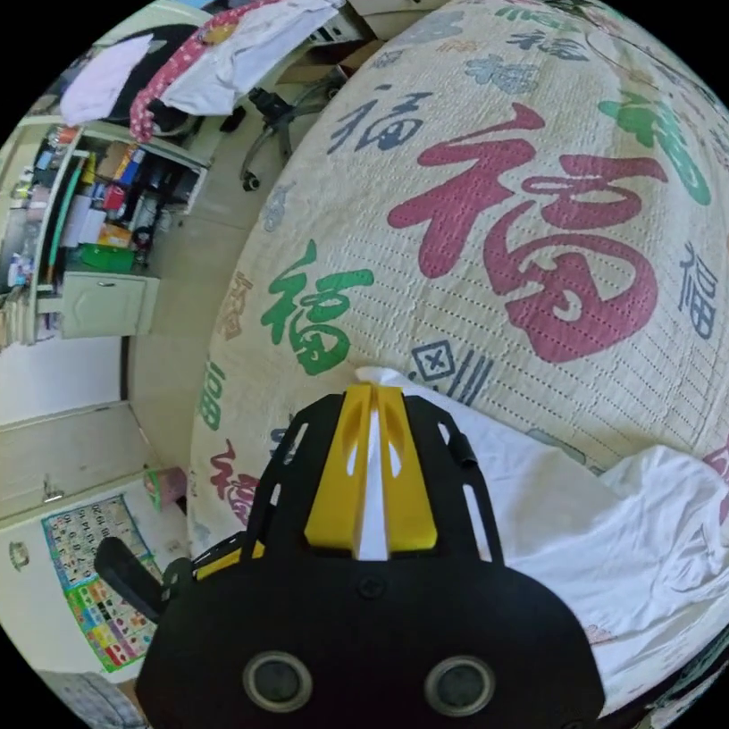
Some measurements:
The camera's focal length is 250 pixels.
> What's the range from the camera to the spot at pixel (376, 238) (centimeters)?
About 18.2cm.
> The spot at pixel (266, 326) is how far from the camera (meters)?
Close to 0.234m.
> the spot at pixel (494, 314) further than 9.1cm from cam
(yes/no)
Yes
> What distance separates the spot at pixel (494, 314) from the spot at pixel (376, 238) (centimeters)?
Just about 10.4cm.
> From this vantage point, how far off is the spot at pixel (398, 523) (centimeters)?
That's 5.7cm.
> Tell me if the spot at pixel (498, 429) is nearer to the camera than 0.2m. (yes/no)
Yes
